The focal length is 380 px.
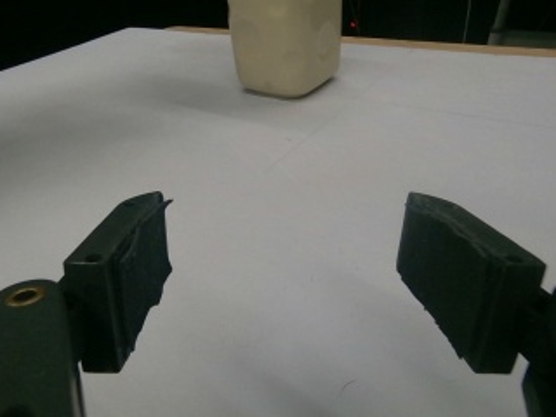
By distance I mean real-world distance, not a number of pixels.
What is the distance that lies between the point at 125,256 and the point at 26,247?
17.3cm

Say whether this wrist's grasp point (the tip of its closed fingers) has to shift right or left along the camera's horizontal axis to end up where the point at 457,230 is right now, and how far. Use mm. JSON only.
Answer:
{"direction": "right", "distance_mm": 38}

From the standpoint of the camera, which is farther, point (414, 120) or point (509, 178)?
point (414, 120)

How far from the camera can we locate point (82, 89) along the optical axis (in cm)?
41.4

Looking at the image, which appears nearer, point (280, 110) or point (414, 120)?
point (414, 120)

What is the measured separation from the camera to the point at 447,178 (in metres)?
0.228

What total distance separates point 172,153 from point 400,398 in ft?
0.716

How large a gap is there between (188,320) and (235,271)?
33mm

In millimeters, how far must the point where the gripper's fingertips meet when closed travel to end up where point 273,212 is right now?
102

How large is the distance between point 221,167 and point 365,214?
0.104 m

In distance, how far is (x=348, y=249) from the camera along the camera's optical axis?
0.617 feet

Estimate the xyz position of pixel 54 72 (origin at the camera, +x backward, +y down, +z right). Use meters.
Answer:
(-0.476, -0.180, -0.295)

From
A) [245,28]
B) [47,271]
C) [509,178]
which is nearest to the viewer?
[47,271]

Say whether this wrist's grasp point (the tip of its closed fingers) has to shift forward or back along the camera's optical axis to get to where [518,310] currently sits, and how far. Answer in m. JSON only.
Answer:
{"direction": "back", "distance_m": 0.037}

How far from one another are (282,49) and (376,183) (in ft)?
0.486

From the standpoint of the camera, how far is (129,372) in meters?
0.142

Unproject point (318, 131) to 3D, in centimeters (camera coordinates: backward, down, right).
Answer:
(-28.8, -5.8, 3.0)

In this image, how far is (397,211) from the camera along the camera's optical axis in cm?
20.8

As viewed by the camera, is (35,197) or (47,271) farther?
(35,197)

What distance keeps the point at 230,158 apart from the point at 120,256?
7.76 inches

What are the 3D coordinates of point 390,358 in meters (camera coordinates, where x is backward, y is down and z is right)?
(-0.142, 0.056, 0.041)

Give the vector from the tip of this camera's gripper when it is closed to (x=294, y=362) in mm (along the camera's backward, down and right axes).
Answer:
(-30, 49, 5)

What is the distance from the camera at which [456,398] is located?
130mm

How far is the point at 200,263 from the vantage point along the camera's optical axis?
18.6cm

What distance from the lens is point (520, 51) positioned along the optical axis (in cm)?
40.3

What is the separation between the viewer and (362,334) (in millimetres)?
151

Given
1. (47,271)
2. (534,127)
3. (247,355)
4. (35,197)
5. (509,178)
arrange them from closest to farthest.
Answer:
(247,355)
(47,271)
(509,178)
(35,197)
(534,127)
